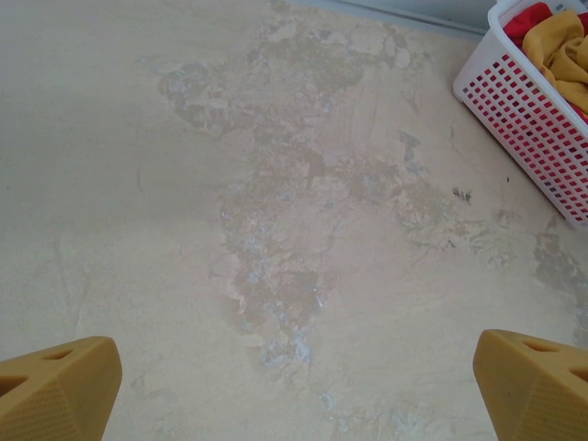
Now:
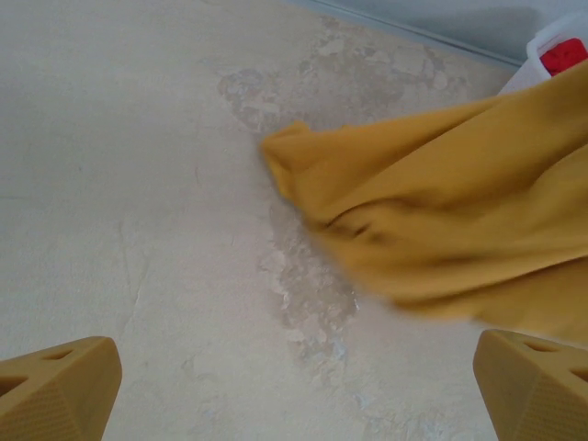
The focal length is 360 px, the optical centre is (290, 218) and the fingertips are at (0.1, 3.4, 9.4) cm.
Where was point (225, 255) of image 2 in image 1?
[174, 264]
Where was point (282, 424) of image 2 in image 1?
[244, 433]
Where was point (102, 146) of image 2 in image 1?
[32, 161]
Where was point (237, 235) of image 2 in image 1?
[185, 242]
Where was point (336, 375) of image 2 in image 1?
[300, 377]
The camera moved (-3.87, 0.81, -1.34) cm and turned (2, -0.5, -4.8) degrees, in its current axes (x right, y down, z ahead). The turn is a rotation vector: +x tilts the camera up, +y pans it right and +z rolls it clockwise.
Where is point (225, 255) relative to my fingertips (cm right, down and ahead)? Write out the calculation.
Same point in image 1: (174, 264)
Lens distortion: small
Corrected for the turn = (174, 264) rotated by (-2, 0.5, 4.8) degrees = (173, 267)
Disparity in x = 173 - 225 = -52 px
Pixels from centre = 173 - 290 = -117 px
Depth = (focal length * move right - pixels from centre * move ahead) / disparity = (360 * (-3.87) - (-117) * (-1.34)) / (-52) = (-1393.2 - 156.78) / (-52) = -1549.98 / (-52) = 29.8 cm
Right of the camera = (x - centre x) * depth / focal length = (225 - 290) * 29.8 / 360 = -5.4 cm
Down from the camera = (y - centre y) * depth / focal length = (255 - 218) * 29.8 / 360 = 3.1 cm
From the fingertips = (right, down, depth) - fingertips = (-5.4, 3.1, 29.8) - (0.1, 3.4, 9.4) = (-5.5, -0.3, 20.4) cm
Between the fingers? no
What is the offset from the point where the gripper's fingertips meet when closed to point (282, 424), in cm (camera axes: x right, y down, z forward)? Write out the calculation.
Same point in image 1: (244, 433)
Lens distortion: small
Corrected for the turn = (244, 433) rotated by (-2, 0.5, 4.8) degrees = (228, 445)
Disparity in x = 228 - 282 = -54 px
Pixels from centre = 228 - 290 = -62 px
Depth = (focal length * move right - pixels from centre * move ahead) / disparity = (360 * (-3.87) - (-62) * (-1.34)) / (-54) = (-1393.2 - 83.08) / (-54) = -1476.28 / (-54) = 27.3 cm
Right of the camera = (x - centre x) * depth / focal length = (282 - 290) * 27.3 / 360 = -0.6 cm
Down from the camera = (y - centre y) * depth / focal length = (424 - 218) * 27.3 / 360 = 15.6 cm
From the fingertips = (right, down, depth) - fingertips = (-0.6, 15.6, 27.3) - (0.1, 3.4, 9.4) = (-0.7, 12.2, 17.9) cm
Between the fingers? no
